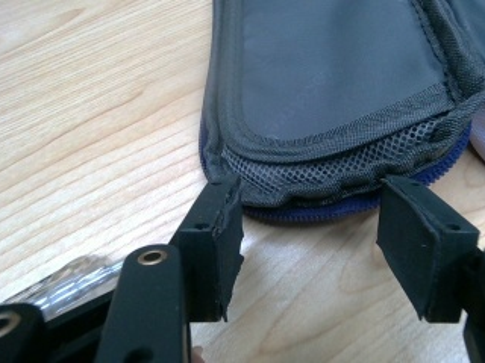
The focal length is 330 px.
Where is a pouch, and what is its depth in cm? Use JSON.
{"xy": [349, 86], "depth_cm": 12.5}
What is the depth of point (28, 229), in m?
0.124
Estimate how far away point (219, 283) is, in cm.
7.1
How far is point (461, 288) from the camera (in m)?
0.068
